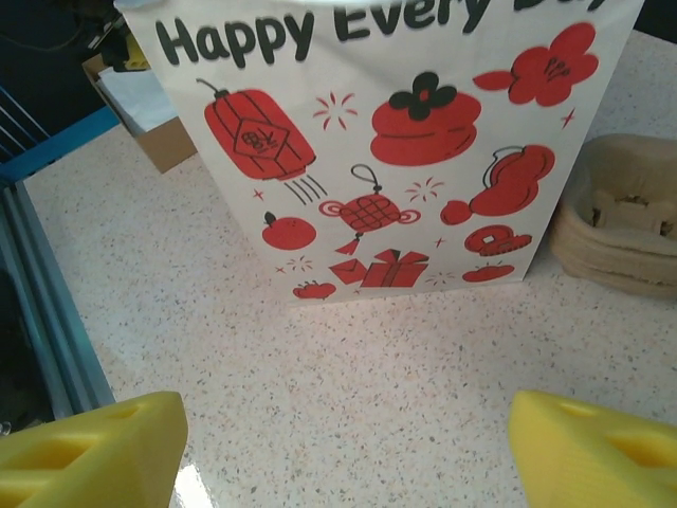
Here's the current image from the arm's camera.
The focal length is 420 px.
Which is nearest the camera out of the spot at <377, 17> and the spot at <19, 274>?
the spot at <377, 17>
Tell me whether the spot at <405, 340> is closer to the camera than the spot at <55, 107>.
yep
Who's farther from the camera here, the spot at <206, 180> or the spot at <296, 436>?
the spot at <206, 180>
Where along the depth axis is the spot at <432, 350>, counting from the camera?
336 millimeters
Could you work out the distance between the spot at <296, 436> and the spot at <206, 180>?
305 millimeters
